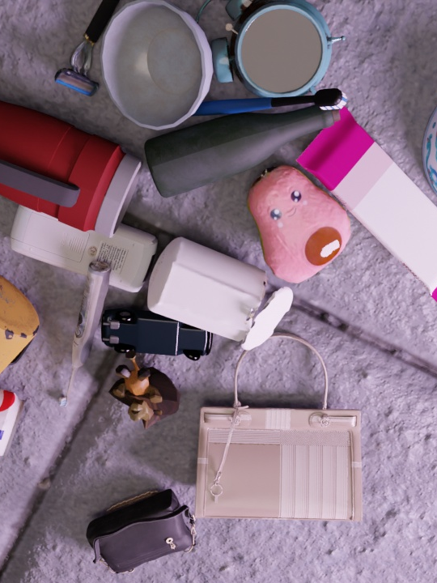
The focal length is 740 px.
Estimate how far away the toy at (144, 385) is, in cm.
74.7
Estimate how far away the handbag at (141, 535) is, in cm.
83.0
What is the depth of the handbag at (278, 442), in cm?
78.1
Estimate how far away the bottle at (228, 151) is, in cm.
66.5
